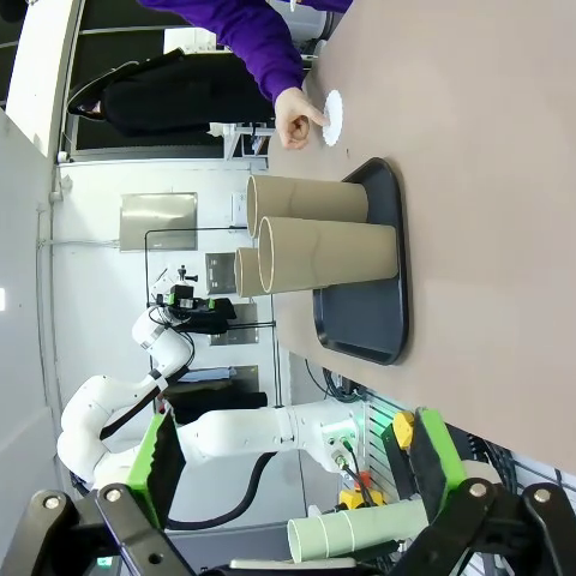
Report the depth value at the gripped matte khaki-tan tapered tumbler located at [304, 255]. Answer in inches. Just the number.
18.0
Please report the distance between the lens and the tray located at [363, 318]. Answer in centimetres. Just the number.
61.9
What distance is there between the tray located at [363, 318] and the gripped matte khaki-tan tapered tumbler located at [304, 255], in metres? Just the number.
0.201
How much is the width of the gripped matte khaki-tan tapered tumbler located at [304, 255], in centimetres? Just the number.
7.2
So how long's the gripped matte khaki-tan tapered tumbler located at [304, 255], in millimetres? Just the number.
166
